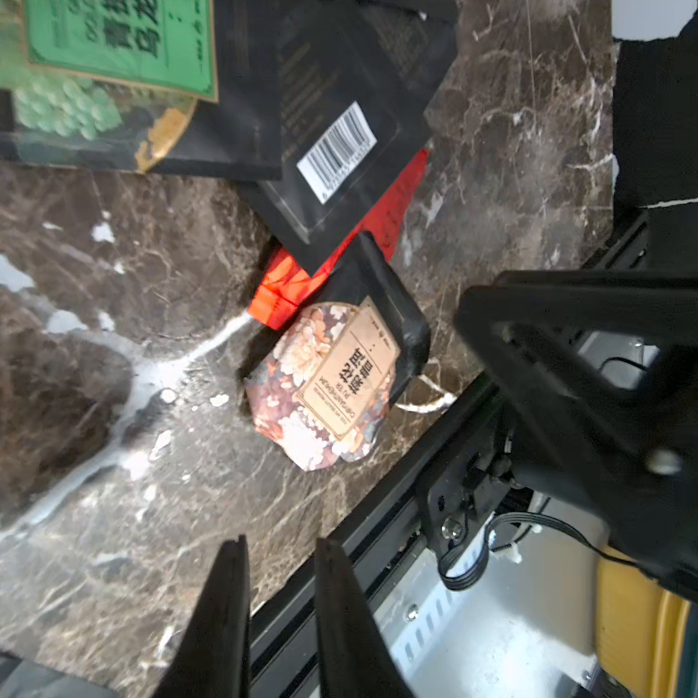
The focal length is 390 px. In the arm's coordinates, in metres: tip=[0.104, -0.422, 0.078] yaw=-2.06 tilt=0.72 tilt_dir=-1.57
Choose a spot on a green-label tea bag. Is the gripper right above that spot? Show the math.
Green-label tea bag: at (141, 42)
Where the gripper would land: (190, 464)
Gap right in the picture ≈ -0.013 m
Gap up in the picture ≈ 0.123 m
Picture right, in the arm's axes = (cos(yaw), sin(yaw)) = (cos(-2.06), sin(-2.06)) = (-0.470, -0.883)
Picture up, in the arm's axes = (-sin(yaw), cos(yaw)) = (0.883, -0.470)
Move = gap right × picture right + gap up × picture up = -0.013 × (-0.470, -0.883) + 0.123 × (0.883, -0.470) = (0.115, -0.046) m
New position = tip + move = (0.104, -0.422) + (0.115, -0.046) = (0.219, -0.468) m
Distance to move = √(0.115² + (-0.046)²) = 0.124 m
Lined up (within 0.02 m)? 0.124 ≥ 0.02, so no
